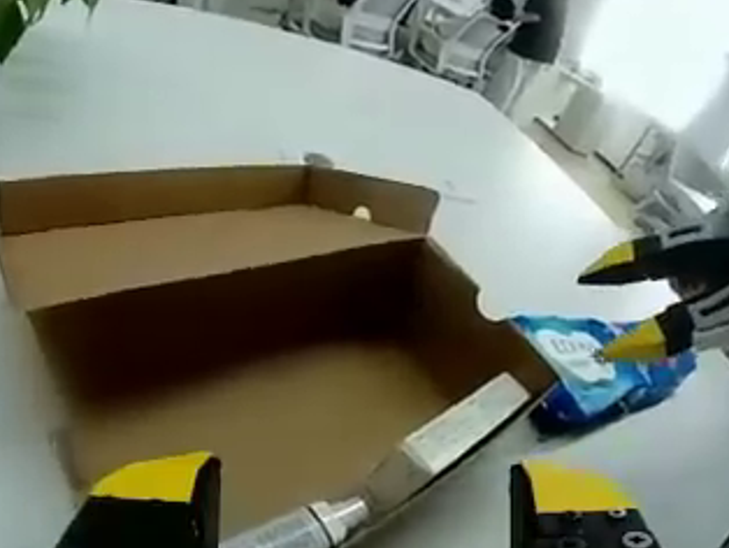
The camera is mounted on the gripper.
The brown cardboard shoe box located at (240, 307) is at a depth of 29.1 cm.
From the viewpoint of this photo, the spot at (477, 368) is 35.8 cm away.
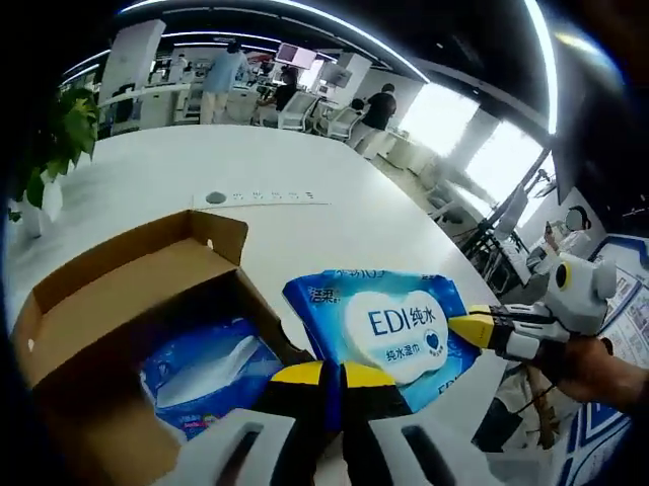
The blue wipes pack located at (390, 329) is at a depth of 13.0 cm.
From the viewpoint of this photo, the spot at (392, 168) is 356.2 cm away.
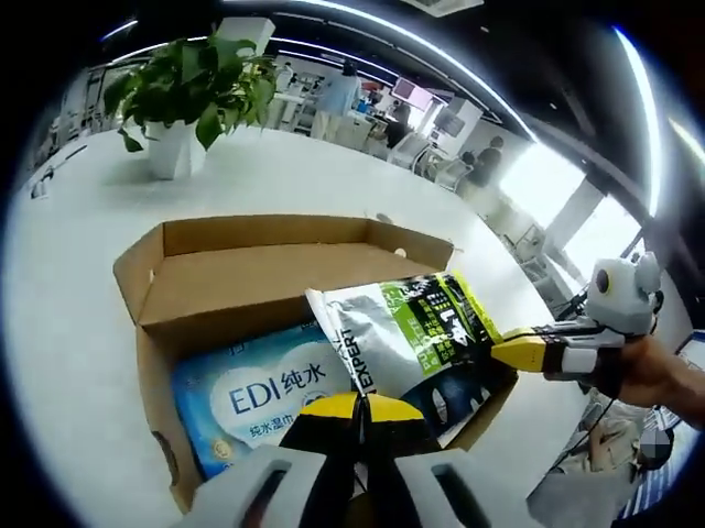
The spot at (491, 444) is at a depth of 22.1 cm.
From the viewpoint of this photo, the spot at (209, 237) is 22.0 cm away.
